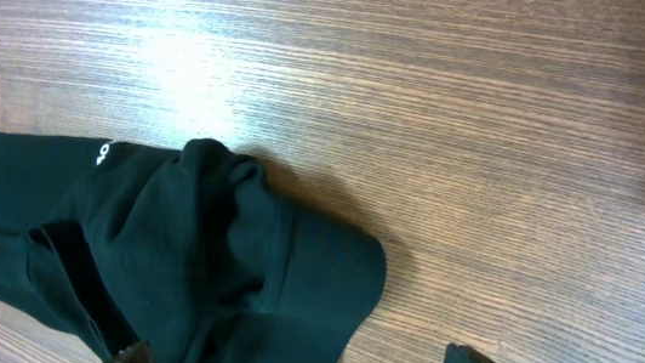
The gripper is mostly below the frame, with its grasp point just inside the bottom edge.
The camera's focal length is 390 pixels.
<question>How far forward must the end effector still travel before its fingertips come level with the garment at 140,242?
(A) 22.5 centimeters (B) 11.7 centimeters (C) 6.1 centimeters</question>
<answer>B</answer>
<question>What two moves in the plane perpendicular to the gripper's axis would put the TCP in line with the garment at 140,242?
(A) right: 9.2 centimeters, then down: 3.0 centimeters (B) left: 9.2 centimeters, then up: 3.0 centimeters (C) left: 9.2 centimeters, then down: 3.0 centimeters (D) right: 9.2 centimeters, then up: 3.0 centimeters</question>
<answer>C</answer>
